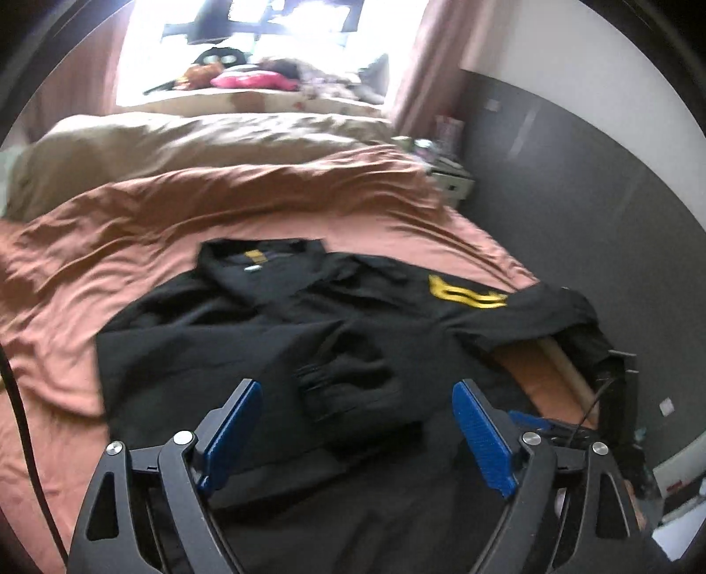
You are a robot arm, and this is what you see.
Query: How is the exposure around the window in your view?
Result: The window is overexposed, with bright daylight washing out the view outside.
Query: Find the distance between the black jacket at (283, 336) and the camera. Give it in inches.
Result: 13.3 inches.
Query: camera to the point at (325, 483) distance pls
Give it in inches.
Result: 9.0 inches.
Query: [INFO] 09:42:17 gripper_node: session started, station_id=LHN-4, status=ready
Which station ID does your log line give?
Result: Station LHN-4
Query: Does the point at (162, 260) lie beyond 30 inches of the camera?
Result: No.
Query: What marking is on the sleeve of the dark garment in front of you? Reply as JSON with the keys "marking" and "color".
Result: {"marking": "stripes", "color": "yellow"}
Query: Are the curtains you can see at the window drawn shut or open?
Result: The curtains are open, letting daylight in.
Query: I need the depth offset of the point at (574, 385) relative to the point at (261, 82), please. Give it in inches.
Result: -22.4 inches.
